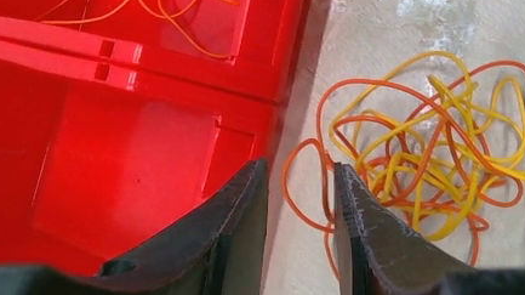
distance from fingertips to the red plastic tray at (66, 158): 8.5 inches.
